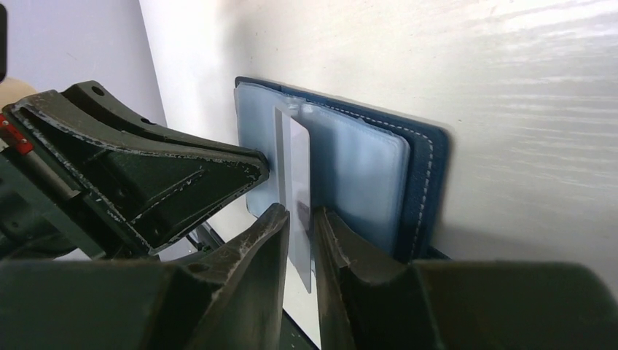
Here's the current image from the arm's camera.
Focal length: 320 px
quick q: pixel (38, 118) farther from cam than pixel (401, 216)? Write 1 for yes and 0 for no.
1

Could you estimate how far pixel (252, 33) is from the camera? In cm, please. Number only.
19.2

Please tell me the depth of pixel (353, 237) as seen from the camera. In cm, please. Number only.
10.0

